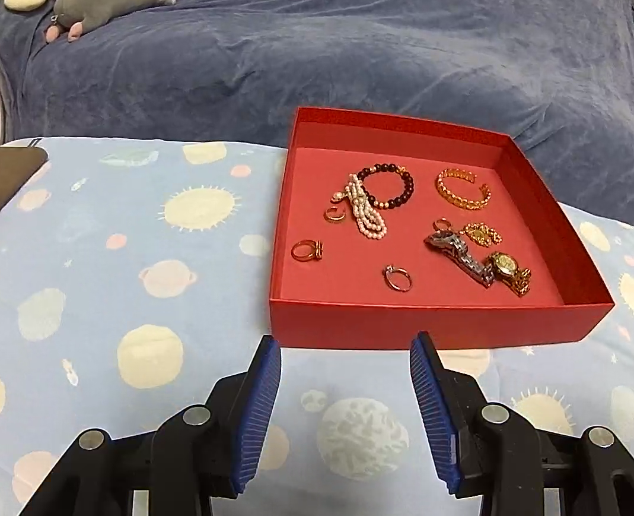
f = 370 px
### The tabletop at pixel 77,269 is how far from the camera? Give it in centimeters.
Around 24.4cm.

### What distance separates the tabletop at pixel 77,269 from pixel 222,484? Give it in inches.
Around 9.8in.

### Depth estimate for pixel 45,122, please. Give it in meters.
Around 0.765m.

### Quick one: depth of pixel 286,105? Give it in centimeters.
Around 73.2cm.

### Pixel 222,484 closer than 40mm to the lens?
No.

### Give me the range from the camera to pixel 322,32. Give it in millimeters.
Around 733mm.

